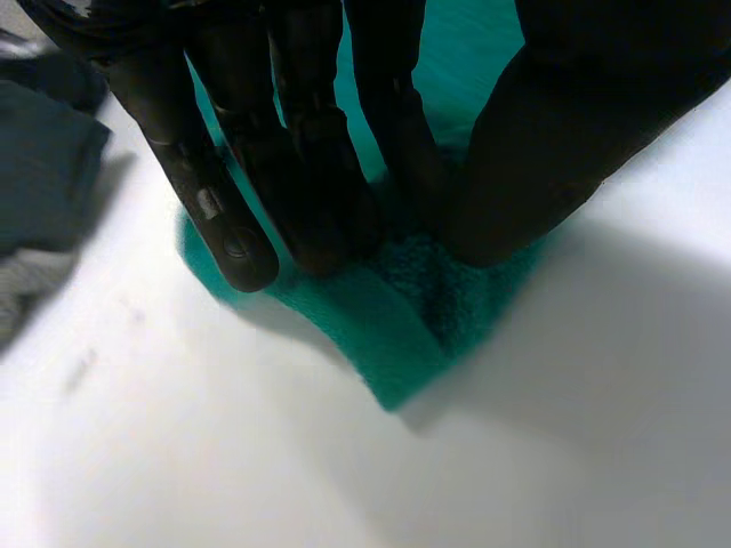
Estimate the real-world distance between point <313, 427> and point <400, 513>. 4.3 centimeters
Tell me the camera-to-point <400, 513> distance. 14.2 centimeters
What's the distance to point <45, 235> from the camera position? 27.3 centimeters
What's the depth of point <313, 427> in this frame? 16.6 centimeters
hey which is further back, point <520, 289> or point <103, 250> point <103, 250>
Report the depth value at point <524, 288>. 15.1 centimeters
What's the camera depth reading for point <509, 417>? 14.0 centimeters
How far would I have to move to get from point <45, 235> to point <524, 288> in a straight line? 28.1 centimeters
